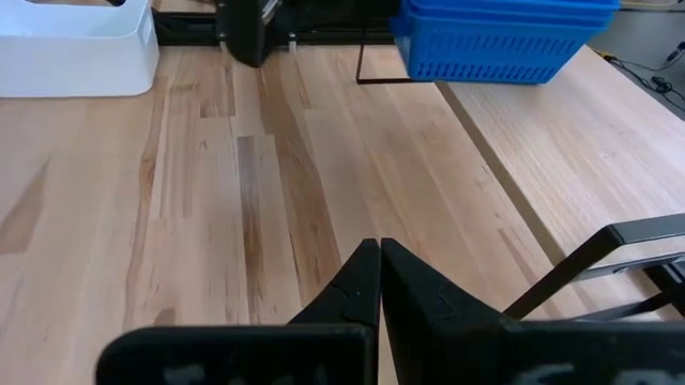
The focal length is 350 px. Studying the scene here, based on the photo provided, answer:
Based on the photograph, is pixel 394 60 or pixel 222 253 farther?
pixel 394 60

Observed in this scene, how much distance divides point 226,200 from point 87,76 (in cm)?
24.9

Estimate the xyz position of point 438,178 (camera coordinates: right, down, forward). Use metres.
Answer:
(0.109, -0.017, 0.426)

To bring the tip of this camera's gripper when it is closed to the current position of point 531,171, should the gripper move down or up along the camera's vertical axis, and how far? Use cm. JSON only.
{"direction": "up", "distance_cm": 3.2}

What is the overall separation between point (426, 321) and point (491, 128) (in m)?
0.224

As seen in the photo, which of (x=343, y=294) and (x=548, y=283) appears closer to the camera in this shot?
(x=343, y=294)

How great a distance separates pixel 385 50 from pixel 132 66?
400 millimetres

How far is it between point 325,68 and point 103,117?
0.315m

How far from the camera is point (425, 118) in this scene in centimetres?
50.3

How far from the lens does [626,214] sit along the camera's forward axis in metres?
0.212

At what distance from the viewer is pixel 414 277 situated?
0.076 metres

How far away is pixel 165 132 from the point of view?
41.9cm

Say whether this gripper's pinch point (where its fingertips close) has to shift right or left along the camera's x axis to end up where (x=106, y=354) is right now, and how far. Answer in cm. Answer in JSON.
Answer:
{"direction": "left", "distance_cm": 3.5}

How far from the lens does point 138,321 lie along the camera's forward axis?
0.276m

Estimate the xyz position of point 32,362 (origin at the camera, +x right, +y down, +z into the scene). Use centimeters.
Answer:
(-23.0, 12.4, 25.0)

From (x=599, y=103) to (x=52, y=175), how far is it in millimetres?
531

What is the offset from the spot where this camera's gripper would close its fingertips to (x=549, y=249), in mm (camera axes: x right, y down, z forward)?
(102, 14, 85)

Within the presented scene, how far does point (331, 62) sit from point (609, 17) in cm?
39.5

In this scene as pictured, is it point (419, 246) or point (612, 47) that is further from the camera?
point (612, 47)

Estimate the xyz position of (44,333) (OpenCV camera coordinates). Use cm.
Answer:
(-23.3, 10.8, 26.3)

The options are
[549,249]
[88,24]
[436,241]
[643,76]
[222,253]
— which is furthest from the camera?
[643,76]

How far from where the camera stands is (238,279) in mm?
309

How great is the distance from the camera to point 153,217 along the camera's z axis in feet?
1.118

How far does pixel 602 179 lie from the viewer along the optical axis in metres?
0.230

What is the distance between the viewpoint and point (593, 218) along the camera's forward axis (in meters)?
0.207

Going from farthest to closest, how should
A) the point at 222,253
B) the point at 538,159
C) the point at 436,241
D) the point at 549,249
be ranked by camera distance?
the point at 436,241
the point at 222,253
the point at 538,159
the point at 549,249

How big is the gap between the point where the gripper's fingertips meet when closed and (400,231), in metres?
0.261
